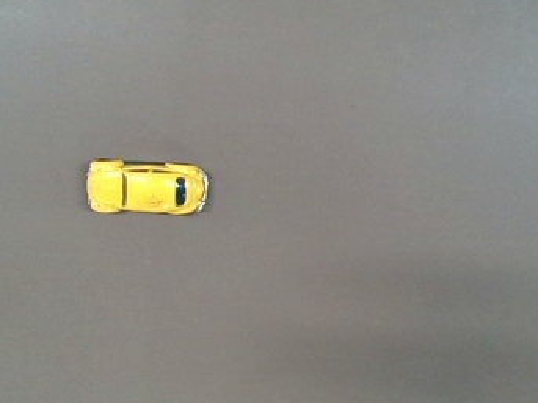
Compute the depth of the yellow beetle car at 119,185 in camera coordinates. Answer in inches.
21.1 in
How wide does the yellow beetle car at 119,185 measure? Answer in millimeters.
45 mm
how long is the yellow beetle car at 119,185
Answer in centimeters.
10.8 cm
